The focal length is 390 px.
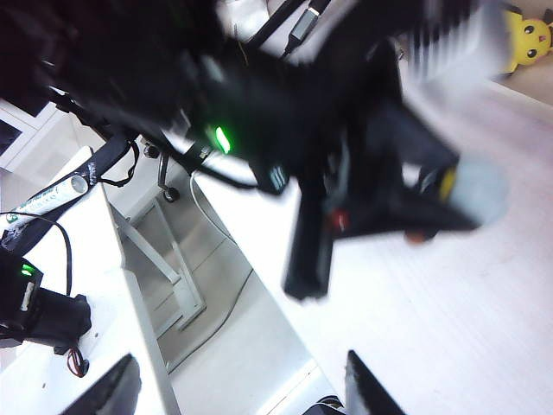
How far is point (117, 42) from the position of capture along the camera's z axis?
0.460 ft

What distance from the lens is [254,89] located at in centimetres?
15.4

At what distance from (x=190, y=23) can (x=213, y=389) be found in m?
1.37

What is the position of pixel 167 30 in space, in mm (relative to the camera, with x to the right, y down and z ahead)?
(-41, -63, 142)

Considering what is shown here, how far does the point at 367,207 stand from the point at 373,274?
174 millimetres

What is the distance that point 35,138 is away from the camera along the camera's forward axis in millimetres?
2863

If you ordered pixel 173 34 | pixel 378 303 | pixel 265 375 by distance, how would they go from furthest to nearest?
pixel 265 375 → pixel 378 303 → pixel 173 34

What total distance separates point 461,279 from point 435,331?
4.1 centimetres

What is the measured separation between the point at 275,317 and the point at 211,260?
410 mm

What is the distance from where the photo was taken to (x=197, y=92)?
0.16 meters

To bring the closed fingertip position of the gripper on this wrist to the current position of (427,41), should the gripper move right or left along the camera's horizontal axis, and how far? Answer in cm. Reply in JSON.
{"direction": "right", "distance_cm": 5.1}

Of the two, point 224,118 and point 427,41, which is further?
point 224,118

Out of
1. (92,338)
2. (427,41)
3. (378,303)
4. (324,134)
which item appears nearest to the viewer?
(427,41)

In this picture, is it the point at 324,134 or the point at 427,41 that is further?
the point at 324,134

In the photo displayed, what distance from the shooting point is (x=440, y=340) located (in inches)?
10.64

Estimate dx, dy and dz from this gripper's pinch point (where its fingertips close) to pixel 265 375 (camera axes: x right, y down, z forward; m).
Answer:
(-0.041, 0.495, 1.143)

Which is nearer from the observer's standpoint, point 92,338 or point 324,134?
point 324,134

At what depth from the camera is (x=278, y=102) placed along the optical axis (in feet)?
0.51

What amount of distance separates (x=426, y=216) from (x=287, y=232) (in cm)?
19.9

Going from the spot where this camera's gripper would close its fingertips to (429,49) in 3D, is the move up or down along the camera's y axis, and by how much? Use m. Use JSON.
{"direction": "up", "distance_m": 0.083}

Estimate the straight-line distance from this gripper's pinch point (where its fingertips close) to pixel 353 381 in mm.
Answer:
26

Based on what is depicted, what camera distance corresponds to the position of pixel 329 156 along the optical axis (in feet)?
0.56

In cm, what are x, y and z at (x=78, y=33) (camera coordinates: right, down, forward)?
(-7.0, -6.0, 13.7)

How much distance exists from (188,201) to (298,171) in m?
1.72

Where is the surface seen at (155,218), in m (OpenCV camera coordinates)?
(-0.604, 0.058, 1.893)

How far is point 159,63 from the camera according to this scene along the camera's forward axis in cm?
14.8

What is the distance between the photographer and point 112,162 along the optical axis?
1393mm
